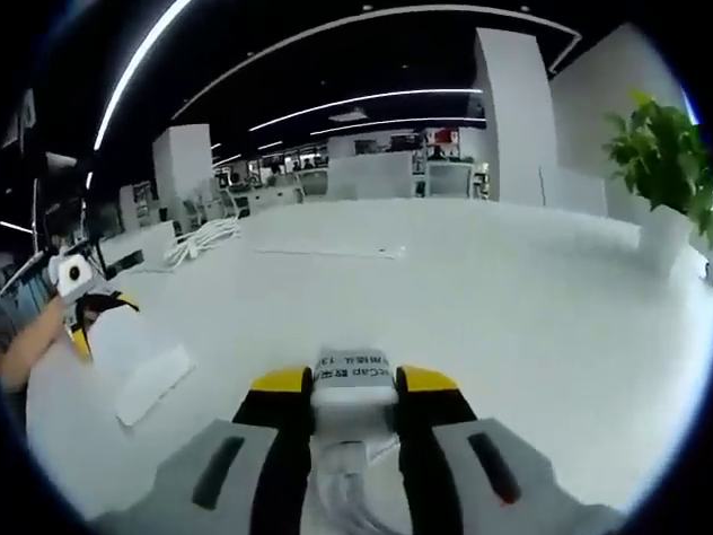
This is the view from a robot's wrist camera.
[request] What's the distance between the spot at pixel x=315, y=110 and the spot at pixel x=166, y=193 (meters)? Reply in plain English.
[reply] I'd say 3.50 metres.
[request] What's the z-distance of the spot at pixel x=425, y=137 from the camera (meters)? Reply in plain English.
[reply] Its depth is about 4.03 metres.
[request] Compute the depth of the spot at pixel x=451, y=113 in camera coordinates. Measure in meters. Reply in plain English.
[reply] 3.58 metres.
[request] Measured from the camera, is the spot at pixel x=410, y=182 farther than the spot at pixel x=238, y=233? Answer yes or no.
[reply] Yes
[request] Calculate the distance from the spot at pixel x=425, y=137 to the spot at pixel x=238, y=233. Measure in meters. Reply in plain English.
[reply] Roughly 4.56 metres.
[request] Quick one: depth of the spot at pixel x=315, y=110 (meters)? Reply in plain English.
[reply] Close to 3.97 metres.
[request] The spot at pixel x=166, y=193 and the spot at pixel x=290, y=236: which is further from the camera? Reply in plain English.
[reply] The spot at pixel x=166, y=193 is deeper.
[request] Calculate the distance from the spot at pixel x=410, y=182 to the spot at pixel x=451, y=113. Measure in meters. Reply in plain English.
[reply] That's roughly 3.91 metres.
